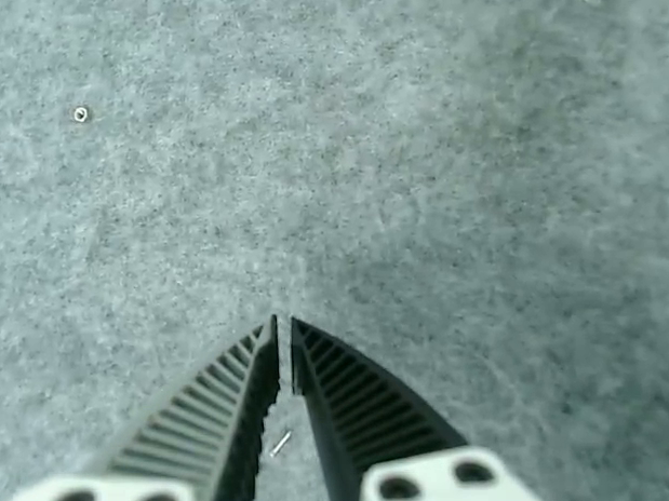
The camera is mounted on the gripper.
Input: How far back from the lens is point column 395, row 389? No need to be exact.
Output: approx. 10 centimeters
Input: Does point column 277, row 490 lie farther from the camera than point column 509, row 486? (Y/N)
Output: Y
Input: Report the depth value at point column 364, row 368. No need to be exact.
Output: approx. 10 centimeters
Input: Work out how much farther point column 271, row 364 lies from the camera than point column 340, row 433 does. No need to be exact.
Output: approx. 3 centimeters
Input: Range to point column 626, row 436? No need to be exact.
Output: approx. 14 centimeters
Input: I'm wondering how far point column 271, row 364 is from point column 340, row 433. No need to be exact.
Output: approx. 3 centimeters
